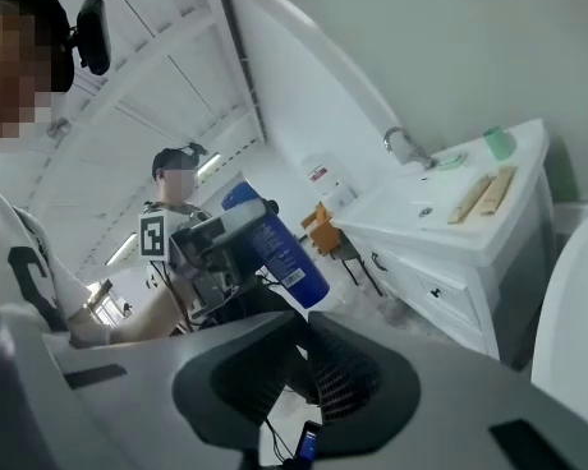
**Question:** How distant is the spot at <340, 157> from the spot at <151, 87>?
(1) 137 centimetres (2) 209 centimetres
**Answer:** (2) 209 centimetres

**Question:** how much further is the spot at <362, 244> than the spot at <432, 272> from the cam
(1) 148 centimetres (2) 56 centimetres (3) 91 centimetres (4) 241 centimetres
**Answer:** (2) 56 centimetres

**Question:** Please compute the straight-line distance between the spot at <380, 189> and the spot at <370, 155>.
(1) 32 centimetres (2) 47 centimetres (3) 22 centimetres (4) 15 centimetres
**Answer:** (1) 32 centimetres

